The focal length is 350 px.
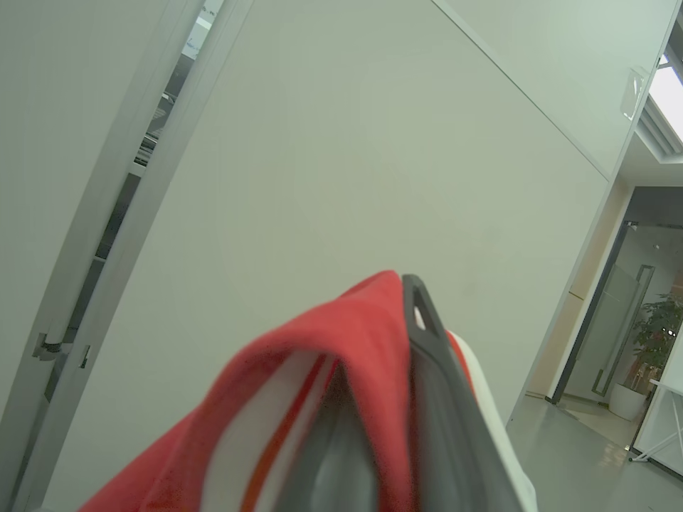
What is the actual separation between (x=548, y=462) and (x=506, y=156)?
215.9 cm

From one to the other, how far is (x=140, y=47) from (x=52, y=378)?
0.476 metres

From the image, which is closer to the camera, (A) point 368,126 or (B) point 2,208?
(B) point 2,208

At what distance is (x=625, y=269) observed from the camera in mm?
3429

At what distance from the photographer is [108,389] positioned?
0.553 m

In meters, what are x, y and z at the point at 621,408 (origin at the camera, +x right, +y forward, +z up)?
(3.184, 3.547, -1.753)

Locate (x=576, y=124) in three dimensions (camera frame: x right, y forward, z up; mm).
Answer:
(612, 833, 344)

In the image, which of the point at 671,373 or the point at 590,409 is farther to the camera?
the point at 590,409

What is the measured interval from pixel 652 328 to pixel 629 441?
122.1 cm

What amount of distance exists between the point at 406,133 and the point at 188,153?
375 millimetres

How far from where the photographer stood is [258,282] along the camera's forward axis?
23.73 inches

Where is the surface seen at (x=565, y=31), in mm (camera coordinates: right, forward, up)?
(539, 765, 545)

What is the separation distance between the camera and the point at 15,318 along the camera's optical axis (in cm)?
49.9

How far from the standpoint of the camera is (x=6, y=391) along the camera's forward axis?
50.9 centimetres

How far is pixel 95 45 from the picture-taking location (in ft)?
1.557

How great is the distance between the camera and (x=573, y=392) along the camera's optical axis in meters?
3.545

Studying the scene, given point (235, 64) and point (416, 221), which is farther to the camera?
point (416, 221)

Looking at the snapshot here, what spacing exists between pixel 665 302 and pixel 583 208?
3642mm

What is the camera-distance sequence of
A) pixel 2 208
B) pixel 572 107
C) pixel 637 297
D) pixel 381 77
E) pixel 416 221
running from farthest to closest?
pixel 637 297, pixel 572 107, pixel 416 221, pixel 381 77, pixel 2 208

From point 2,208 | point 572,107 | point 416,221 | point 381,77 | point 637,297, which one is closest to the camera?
point 2,208

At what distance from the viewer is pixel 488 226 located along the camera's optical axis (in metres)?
0.773

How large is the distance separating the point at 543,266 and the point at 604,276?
11.130 ft

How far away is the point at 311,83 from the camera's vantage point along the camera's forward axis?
577mm
